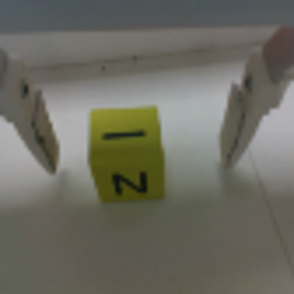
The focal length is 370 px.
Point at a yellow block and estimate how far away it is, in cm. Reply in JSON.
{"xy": [127, 152], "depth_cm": 14.9}
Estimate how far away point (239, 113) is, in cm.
16.1
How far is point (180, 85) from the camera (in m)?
0.23
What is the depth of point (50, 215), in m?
0.18
